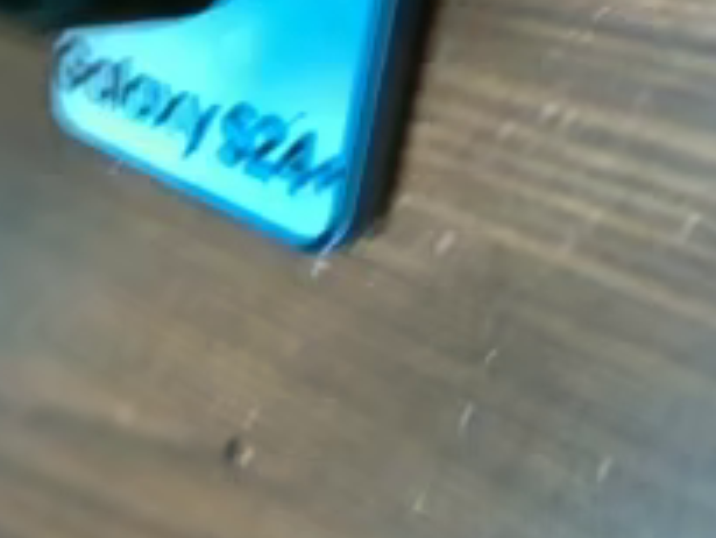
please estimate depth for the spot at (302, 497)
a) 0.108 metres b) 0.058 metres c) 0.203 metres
c
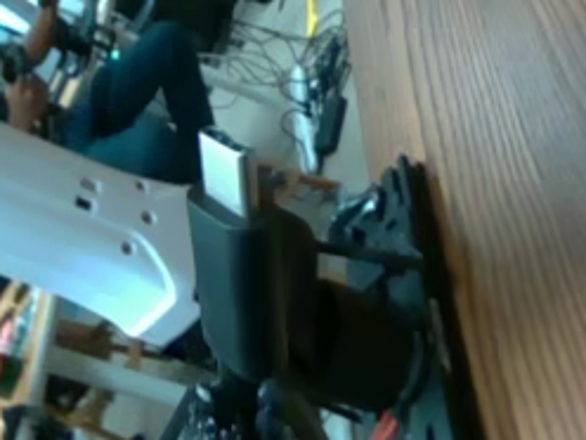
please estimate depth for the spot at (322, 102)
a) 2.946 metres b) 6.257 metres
a
